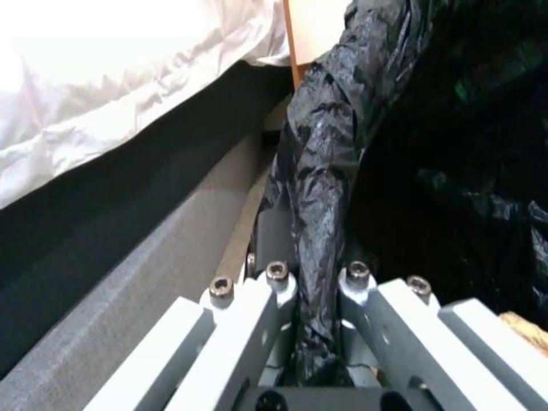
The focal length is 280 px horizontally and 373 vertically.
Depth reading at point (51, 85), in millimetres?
269 mm.
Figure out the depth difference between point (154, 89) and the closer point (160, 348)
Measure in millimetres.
326 mm.
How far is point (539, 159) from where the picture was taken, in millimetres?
177 mm.
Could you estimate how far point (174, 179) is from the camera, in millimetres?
493 mm.
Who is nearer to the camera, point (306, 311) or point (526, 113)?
Point (306, 311).
